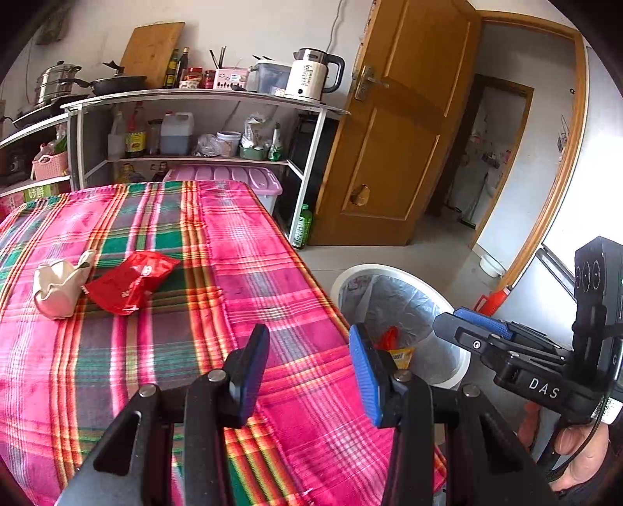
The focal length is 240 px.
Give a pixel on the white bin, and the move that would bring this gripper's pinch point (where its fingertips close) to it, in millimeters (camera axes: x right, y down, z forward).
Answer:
(412, 307), offset (200, 41, 291)

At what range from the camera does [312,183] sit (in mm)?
1161

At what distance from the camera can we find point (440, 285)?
1.352 metres

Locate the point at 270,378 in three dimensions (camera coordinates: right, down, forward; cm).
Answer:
(-2.8, 8.2, 16.5)

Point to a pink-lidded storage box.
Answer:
[235, 175]

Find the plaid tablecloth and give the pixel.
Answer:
[249,257]

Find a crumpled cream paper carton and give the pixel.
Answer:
(58, 286)

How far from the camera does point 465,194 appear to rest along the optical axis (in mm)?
2738

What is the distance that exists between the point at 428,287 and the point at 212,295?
35.8 cm

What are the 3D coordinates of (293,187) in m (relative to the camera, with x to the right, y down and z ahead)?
(-0.075, -0.409, 1.177)

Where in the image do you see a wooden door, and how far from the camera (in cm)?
(393,132), 101.7 cm

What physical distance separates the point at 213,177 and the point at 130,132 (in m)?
0.515

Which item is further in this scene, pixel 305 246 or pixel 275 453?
pixel 305 246

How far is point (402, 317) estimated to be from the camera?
1.444ft

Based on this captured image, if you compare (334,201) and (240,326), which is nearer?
(240,326)

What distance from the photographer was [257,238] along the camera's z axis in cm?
30.8

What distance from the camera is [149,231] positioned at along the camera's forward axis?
0.265m

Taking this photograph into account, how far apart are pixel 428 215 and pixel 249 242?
271.1 centimetres

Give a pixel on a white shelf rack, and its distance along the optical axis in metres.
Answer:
(208, 158), 0.993 metres

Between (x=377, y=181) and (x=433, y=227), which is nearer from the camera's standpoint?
(x=377, y=181)

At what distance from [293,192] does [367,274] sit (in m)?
0.892

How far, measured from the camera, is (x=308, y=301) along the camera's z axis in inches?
9.58

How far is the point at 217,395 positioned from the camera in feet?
0.217
